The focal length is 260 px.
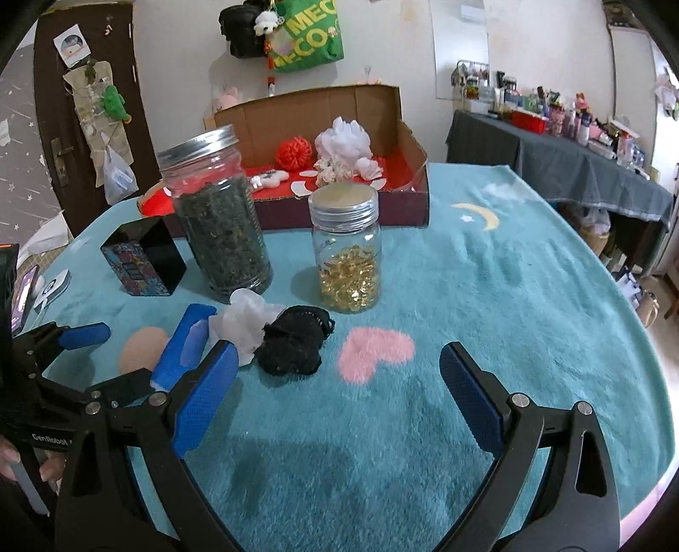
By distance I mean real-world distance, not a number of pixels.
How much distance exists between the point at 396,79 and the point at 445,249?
1.216 meters

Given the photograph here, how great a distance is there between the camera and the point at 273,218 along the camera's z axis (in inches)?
10.37

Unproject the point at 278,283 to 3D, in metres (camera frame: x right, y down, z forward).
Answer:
(-0.049, 0.011, 0.212)

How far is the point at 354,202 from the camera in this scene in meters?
0.138

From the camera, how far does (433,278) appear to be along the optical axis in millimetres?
197

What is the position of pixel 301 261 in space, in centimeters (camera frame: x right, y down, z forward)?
(-3.1, -0.9, 23.1)

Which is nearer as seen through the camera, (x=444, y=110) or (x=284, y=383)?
(x=284, y=383)

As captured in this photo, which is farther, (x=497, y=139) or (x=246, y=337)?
(x=497, y=139)

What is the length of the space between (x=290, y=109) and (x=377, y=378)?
0.460m

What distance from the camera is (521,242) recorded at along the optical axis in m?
0.221

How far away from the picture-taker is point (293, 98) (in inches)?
15.55

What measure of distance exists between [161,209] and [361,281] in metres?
0.318

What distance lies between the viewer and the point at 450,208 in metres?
0.286

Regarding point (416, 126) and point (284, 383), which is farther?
point (416, 126)

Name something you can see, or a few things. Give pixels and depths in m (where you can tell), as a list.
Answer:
- white cloth (246, 321): 0.154 m
- open cardboard box (408, 149)
- black ball (295, 344): 0.128 m

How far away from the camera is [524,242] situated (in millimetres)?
221

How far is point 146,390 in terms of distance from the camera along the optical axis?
0.403 ft

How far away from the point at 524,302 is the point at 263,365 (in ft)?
0.612
